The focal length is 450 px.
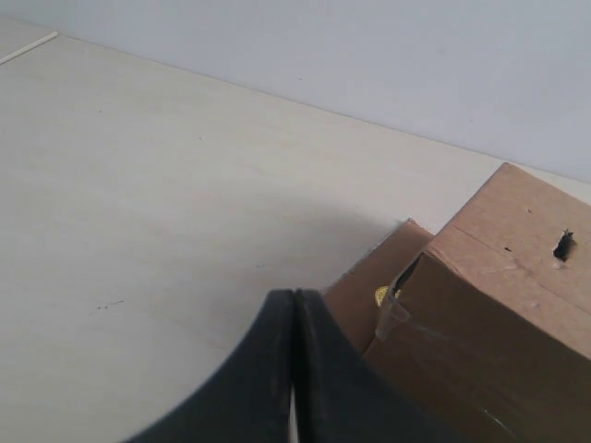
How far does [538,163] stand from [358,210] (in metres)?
0.373

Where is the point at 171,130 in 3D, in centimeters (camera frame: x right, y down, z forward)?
(-14.0, -8.0, 52.0)

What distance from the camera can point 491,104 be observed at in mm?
644

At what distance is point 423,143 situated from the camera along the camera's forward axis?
0.661 metres

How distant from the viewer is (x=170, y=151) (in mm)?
485

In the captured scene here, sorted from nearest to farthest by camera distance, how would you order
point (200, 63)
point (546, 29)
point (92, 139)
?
point (92, 139) < point (546, 29) < point (200, 63)

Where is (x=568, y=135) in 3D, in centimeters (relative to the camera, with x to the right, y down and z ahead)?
(39.3, -9.4, 65.8)

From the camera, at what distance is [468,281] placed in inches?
10.14

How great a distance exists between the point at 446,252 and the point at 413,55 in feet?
1.358

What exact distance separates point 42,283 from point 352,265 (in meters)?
0.244

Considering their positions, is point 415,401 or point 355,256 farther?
point 355,256

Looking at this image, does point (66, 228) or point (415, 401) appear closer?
point (415, 401)

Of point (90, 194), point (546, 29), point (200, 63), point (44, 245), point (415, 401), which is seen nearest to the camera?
point (415, 401)

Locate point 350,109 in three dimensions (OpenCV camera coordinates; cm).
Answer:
(8.4, -13.5, 67.3)

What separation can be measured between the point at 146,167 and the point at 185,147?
0.199 feet

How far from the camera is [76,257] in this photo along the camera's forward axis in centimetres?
34.2

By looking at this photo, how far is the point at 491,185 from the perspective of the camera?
36.2 centimetres

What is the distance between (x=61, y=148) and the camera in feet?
1.460

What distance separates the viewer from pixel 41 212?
1.217 ft

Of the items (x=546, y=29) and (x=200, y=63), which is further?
(x=200, y=63)

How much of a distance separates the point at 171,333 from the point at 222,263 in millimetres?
78

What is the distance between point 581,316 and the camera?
259 millimetres

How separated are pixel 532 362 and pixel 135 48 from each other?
623 millimetres
